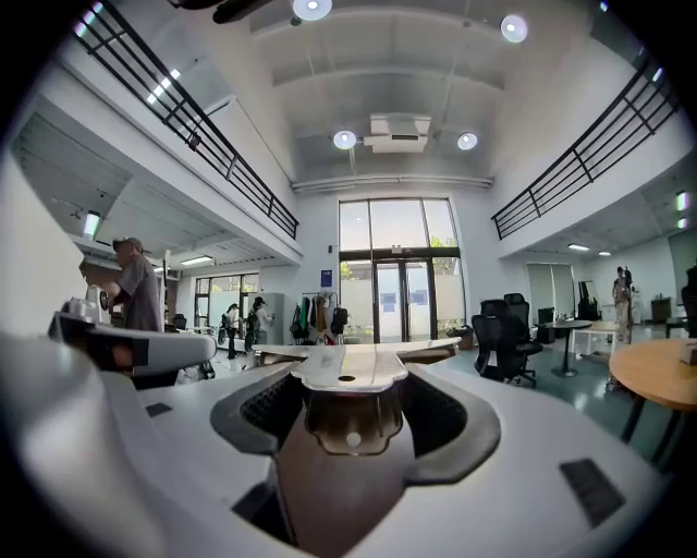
So which is further, point column 254, row 227 or point column 451, row 204? -> Point column 451, row 204.
Please report the distance between the lens and point column 448, row 142. I need it in m. -> 3.49 metres.
So how far away from us is point column 472, row 233 in this picture? I need it in m. -> 3.94 metres.
Next, the distance between point column 496, row 359 and point column 451, row 204. I need it in m. -> 4.62 metres.
Of point column 480, row 167 and point column 496, row 359, which lies nearer to the camera? -> Point column 496, row 359.
Determine whether point column 235, row 204 is positioned at a distance of less than 1 metre from the camera. (yes/no) -> No.
Between point column 480, row 167 and point column 448, row 142, how far is it? I need it in m. -> 1.39 metres.
How far apart, point to point, are point column 472, row 233 and point column 254, row 227? I need it in m. -> 5.29 metres.
